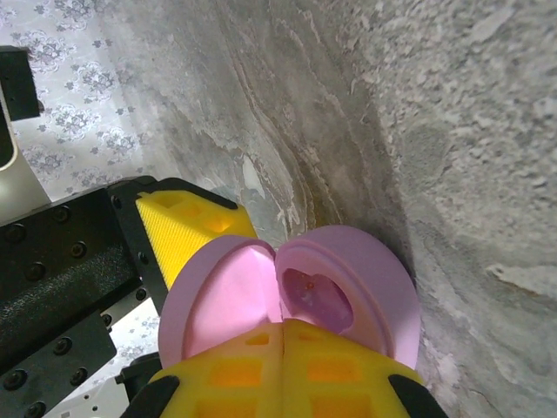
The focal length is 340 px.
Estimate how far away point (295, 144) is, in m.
0.108
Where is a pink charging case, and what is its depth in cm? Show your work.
Location: (333, 278)
Endpoints: (167, 296), (416, 297)
Span in pixels = sqrt((416 - 167)**2 + (297 - 296)**2) = 249 px
Actual span ~ 6.2 cm
Distance = focal length * actual span / span in pixels = 340 * 6.2 / 249 = 8.5 cm
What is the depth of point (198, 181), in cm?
26.3
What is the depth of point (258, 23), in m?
0.103
